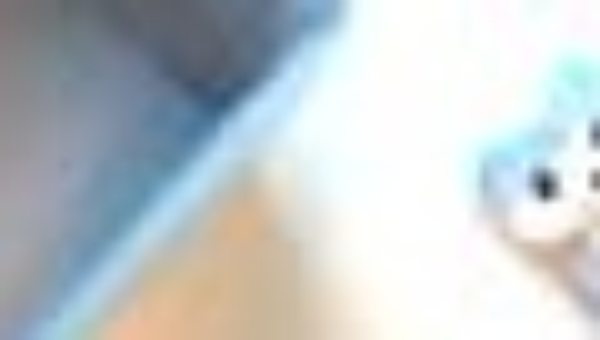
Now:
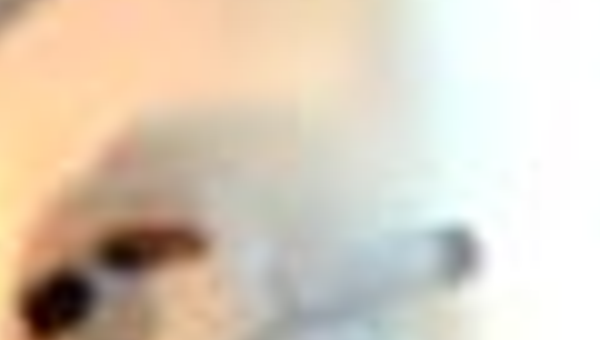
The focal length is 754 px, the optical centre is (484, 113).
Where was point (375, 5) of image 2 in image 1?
[310, 329]
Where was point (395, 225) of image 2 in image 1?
out of view
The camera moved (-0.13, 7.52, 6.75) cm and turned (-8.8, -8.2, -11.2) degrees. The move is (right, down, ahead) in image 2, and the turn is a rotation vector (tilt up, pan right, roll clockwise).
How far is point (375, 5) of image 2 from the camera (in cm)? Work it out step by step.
Same point in image 1: (310, 329)
Lens distortion: too large to triangulate
Estimated depth ≈ 28.5 cm
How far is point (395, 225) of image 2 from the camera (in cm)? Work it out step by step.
Same point in image 1: out of view, so can't triangulate
Estimated depth ≈ 28.5 cm
